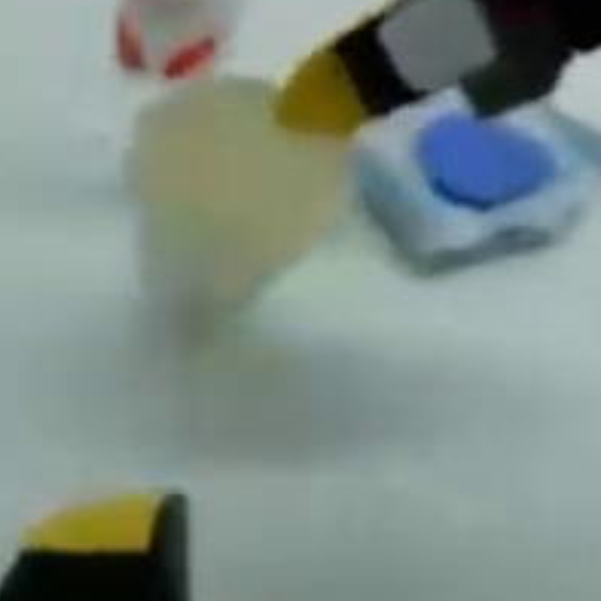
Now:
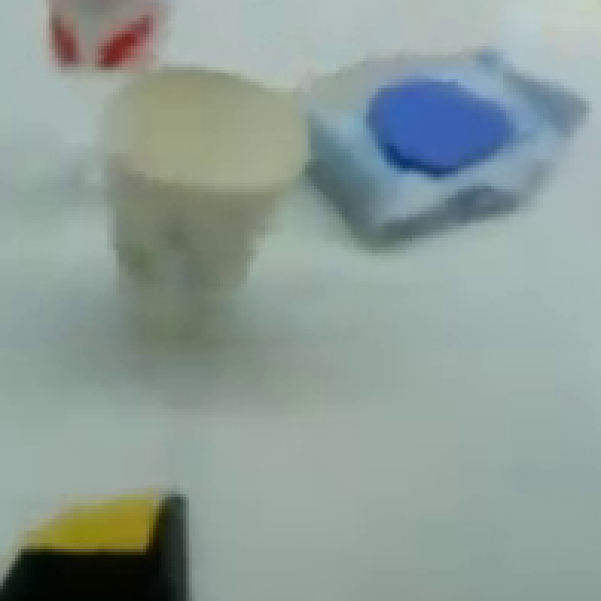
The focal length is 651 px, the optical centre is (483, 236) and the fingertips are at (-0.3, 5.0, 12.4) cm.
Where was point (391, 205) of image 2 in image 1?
[437, 235]
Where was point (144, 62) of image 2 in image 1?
[206, 75]
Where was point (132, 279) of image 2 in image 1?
[161, 285]
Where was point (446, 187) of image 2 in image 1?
[489, 222]
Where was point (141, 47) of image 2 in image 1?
[205, 62]
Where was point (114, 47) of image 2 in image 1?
[179, 60]
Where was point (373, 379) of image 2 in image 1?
[404, 401]
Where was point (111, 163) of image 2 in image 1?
[140, 171]
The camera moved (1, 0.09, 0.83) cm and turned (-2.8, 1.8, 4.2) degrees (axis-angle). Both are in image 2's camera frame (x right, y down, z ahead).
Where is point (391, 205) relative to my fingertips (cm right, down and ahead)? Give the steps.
In image 1: (437, 235)
Lens distortion: too large to triangulate
Depth ≈ 31.0 cm
Right of the camera = (x − centre x) × depth ÷ focal length = (391 − 483) × 31.0 ÷ 651 = -4.4 cm
Down from the camera = (y − centre y) × depth ÷ focal length = (205 − 236) × 31.0 ÷ 651 = -1.5 cm
Offset = (right, down, depth) − fingertips = (-4.4, -1.5, 31.0) − (-0.3, 5.0, 12.4) = (-4.1, -6.5, 18.6) cm
Between the fingers? no
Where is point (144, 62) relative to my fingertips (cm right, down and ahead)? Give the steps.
In image 1: (206, 75)
Lens distortion: too large to triangulate
Depth ≈ 22.7 cm
Right of the camera ≈ -13.5 cm
Down from the camera ≈ -6.9 cm
Offset = (right, down, depth) − fingertips = (-13.5, -6.9, 22.7) − (-0.3, 5.0, 12.4) = (-13.2, -11.9, 10.3) cm
Between the fingers? no
